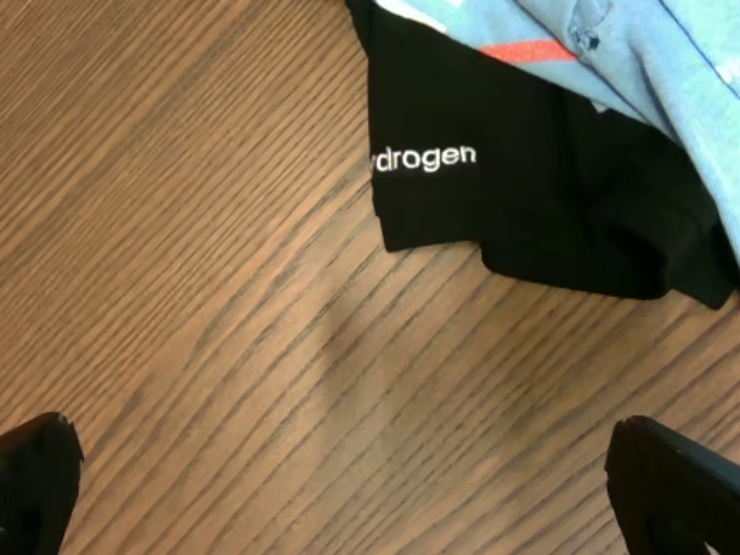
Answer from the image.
Query: The black garment seen at (519,171) width?
Result: 6.9 cm
Query: Estimate the actual length of the black garment seen at (519,171).
Result: 14.7 cm
